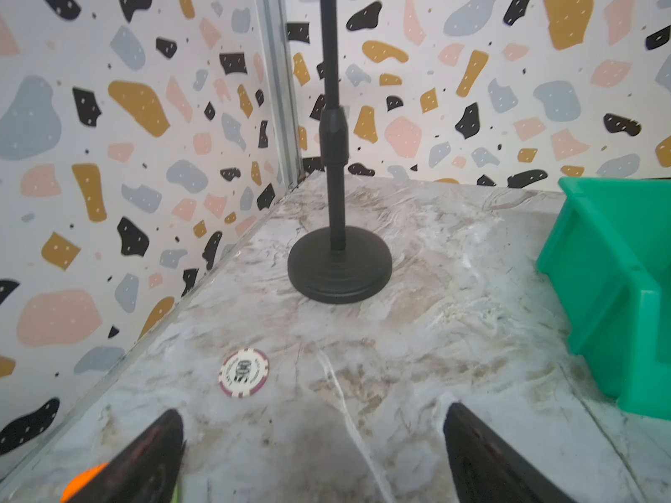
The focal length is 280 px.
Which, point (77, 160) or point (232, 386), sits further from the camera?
point (77, 160)

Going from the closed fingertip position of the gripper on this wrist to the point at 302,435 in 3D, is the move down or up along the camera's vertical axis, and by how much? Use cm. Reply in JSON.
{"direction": "down", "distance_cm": 6.3}

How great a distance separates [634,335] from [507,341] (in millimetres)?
75

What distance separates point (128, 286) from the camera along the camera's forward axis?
11.56 inches

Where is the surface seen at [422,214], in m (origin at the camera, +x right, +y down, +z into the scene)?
(0.115, -0.046, 0.396)

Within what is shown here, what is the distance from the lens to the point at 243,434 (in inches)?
7.32

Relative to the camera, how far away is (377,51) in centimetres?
43.2

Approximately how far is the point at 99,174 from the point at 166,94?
114 millimetres

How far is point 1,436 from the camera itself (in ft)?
0.664

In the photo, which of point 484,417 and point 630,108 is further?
point 630,108

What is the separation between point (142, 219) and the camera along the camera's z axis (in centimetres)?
30.0

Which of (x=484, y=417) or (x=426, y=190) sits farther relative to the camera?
(x=426, y=190)

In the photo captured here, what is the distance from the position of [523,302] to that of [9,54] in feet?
1.487

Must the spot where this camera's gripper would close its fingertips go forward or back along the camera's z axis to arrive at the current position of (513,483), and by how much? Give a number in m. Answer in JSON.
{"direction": "back", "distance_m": 0.029}

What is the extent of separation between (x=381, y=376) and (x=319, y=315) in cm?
7.7

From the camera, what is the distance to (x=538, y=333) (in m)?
0.247

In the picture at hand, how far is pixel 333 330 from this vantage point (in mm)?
253

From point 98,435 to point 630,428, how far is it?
0.358m

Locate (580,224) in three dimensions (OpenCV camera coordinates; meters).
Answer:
(0.199, -0.020, 0.249)

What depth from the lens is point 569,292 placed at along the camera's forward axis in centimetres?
25.7

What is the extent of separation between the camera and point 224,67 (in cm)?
37.6

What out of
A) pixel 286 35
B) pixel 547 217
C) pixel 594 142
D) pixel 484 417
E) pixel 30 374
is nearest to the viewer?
pixel 484 417

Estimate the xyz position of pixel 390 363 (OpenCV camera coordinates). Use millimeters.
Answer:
(43, 85, 227)

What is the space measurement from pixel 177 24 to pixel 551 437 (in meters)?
0.481

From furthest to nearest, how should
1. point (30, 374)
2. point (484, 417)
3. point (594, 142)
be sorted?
point (594, 142)
point (30, 374)
point (484, 417)

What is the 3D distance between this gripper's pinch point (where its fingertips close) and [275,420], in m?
0.121

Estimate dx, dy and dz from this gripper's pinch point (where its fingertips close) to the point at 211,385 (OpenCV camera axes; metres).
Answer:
(-0.092, 0.046, 0.120)
